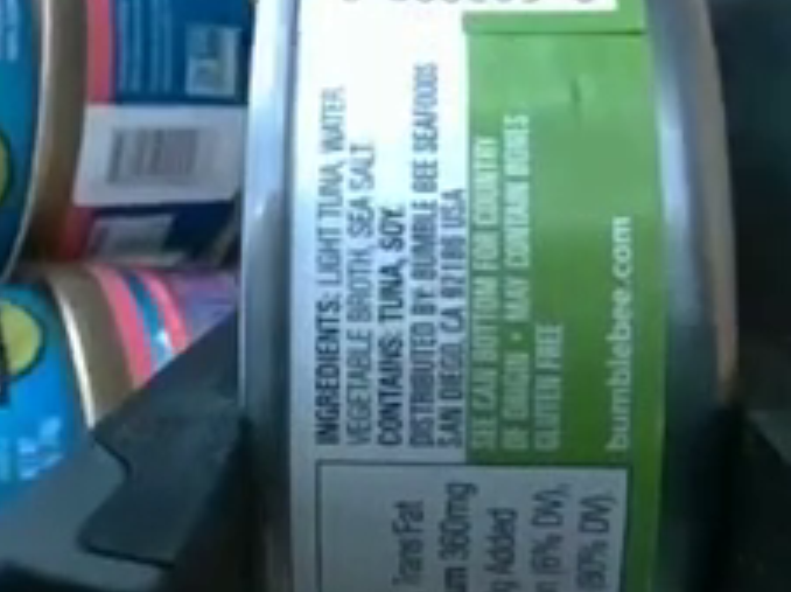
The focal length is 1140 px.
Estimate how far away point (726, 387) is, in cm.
7.8
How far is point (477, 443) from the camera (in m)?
0.08
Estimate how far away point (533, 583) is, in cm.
7.8
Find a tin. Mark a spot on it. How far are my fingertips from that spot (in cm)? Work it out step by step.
Where the fingertips would meet: pixel (477, 341), depth: about 10.9 cm
Tin: pixel (491, 271), depth: about 7.6 cm
Ahead = object depth - fingertip depth = 7.6 - 10.9 = -3.3 cm
Right of the fingertips: about -0.2 cm
Down from the fingertips: about -1.0 cm
Straight-line distance = sqrt(ahead^2 + right^2 + down^2) = sqrt((-3.3)^2 + (-0.2)^2 + (-1.0)^2) = 3.5 cm
